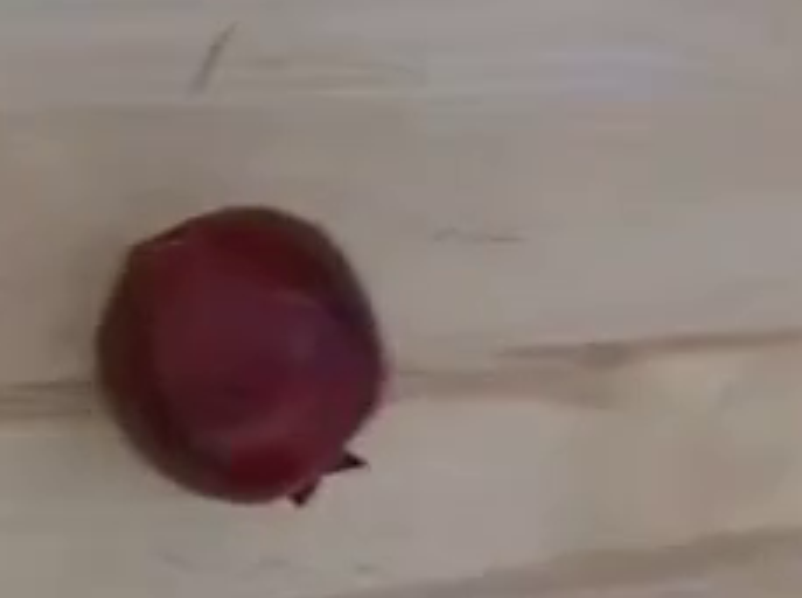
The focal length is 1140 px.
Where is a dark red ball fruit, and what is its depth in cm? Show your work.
Position in the image: (239, 351)
Edge pixels: (241, 208), (241, 501)
Apparent span = 501 - 208 = 293 px
Physical span ~ 4.7 cm
Distance from the camera = focal length * physical span / apparent span = 1140 * 4.7 / 293 = 18.3 cm
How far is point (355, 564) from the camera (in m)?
0.236
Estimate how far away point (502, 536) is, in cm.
24.9
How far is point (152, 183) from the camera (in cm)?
20.3
